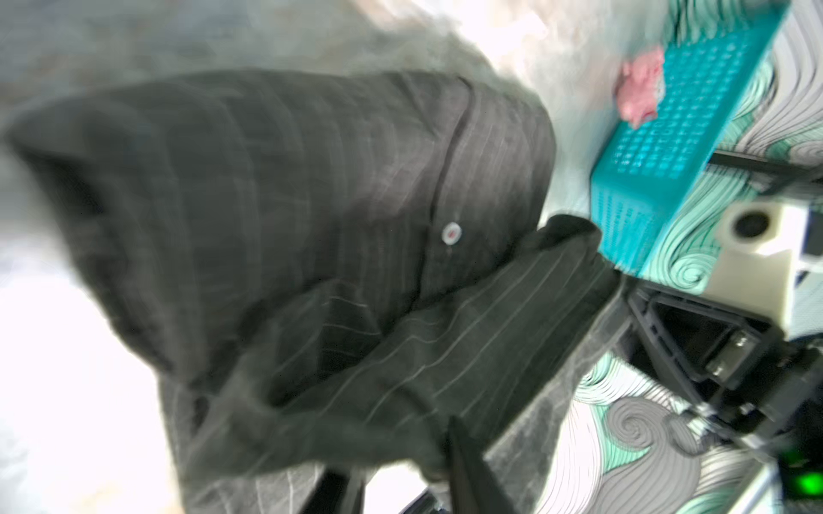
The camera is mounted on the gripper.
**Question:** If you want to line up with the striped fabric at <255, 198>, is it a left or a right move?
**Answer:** Left.

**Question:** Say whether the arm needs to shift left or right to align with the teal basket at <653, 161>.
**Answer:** Right.

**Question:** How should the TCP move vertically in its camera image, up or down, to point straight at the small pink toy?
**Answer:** Up.

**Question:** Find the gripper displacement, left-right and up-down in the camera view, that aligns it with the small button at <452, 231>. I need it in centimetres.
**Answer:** Right: 2.9 cm / up: 2.9 cm.

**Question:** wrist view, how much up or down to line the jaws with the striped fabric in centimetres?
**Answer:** Up: 6.6 cm.

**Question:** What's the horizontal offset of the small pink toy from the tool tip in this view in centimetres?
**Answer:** Right: 26.0 cm.

